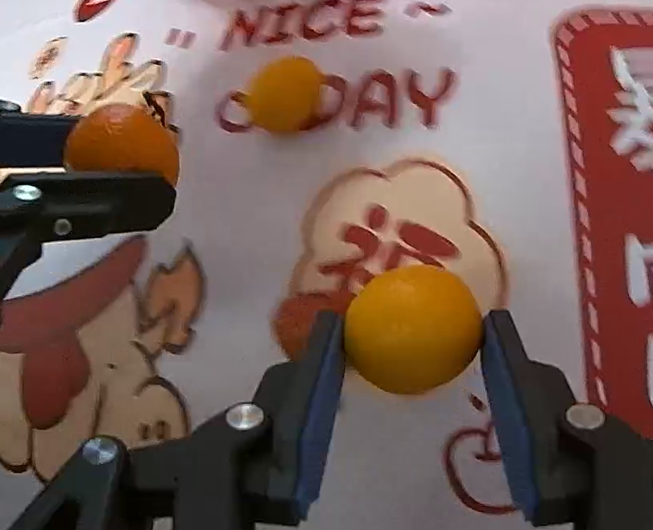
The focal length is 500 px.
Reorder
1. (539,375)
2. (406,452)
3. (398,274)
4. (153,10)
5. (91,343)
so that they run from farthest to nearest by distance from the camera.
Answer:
(153,10) → (91,343) → (406,452) → (398,274) → (539,375)

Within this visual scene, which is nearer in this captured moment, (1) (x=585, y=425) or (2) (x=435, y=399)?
(1) (x=585, y=425)

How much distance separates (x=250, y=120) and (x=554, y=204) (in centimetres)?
14.2

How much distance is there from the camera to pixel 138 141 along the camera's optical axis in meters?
0.138

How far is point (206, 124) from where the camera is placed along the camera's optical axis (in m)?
0.234

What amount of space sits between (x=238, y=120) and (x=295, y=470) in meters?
0.187

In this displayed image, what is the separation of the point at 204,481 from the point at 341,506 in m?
0.109

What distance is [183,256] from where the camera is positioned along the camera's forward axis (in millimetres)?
213

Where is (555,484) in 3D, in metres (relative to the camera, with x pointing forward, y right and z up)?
(0.067, 0.034, -0.036)

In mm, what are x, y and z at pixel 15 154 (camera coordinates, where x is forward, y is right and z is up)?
(142, -109, 32)

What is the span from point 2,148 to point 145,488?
126mm

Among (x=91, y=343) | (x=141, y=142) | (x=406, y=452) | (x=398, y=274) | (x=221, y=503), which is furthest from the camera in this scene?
(x=91, y=343)

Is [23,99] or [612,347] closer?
[612,347]

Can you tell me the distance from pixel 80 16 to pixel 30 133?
251 millimetres

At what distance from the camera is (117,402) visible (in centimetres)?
20.2

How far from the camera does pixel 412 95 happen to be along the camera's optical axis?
20.4 cm

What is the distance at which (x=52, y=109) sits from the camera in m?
0.285

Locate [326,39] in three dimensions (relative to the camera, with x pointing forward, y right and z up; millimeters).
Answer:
(229, -3, 112)

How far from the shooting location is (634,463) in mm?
61

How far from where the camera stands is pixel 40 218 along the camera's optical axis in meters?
0.108

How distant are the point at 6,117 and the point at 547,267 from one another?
7.73 inches

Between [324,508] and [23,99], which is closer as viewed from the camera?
[324,508]

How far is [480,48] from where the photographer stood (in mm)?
201
